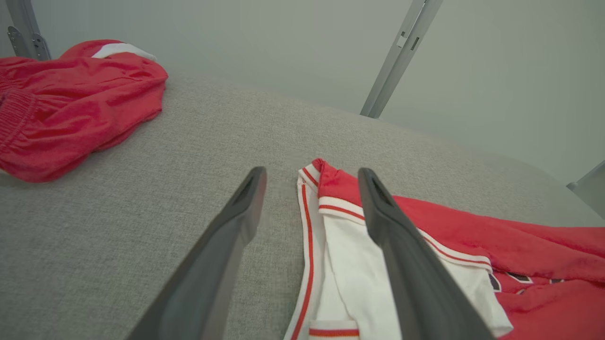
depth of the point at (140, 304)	13.6 centimeters
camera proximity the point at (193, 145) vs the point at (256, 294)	the point at (256, 294)
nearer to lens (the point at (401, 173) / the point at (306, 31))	the point at (401, 173)
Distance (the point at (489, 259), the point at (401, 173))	13.0 centimeters
